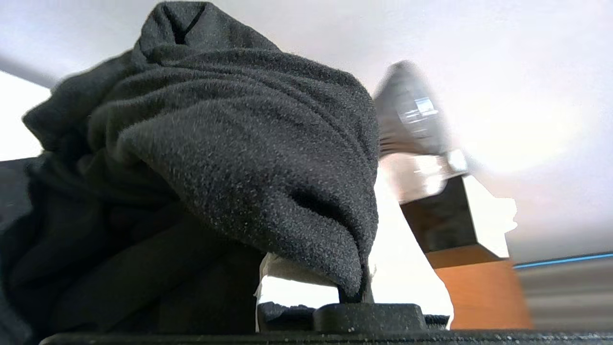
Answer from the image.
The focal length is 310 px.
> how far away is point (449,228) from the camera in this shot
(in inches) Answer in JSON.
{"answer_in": 21.7}
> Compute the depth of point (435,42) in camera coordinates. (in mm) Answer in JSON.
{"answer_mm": 373}
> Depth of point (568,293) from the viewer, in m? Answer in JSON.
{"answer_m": 1.213}
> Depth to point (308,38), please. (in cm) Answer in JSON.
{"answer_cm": 36.9}
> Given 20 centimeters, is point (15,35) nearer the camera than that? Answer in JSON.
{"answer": false}
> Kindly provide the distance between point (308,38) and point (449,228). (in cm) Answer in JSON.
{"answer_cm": 40.6}
